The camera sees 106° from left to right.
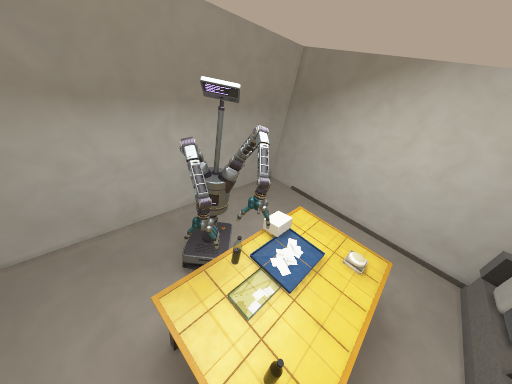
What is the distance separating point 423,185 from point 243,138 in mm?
2962

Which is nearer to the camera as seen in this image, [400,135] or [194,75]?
[194,75]

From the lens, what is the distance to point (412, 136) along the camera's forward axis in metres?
2.854

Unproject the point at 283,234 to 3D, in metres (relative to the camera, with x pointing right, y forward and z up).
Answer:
(0.296, 2.092, -0.458)

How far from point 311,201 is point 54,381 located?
13.379 feet

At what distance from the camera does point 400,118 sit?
2891 millimetres

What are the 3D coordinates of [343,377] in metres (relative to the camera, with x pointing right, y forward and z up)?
(0.516, 1.145, -1.094)

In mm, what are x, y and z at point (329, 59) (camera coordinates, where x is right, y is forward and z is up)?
(1255, 3317, 2263)

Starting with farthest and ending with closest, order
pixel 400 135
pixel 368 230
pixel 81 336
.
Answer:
pixel 368 230, pixel 400 135, pixel 81 336

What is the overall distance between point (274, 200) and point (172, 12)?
310.7 centimetres

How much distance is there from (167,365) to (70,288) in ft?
4.163

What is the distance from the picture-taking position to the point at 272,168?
189.89 inches

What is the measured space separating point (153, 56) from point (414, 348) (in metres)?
4.142

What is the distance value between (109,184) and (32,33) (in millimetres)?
1402

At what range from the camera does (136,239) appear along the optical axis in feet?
8.471

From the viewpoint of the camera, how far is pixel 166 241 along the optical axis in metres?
2.644

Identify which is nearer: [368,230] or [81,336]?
[81,336]

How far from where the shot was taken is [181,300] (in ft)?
4.413

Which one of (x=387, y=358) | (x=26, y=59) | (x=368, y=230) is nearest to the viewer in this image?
(x=26, y=59)

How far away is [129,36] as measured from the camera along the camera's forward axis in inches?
71.83

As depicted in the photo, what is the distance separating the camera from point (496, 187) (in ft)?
7.998

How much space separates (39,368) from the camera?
1457 mm
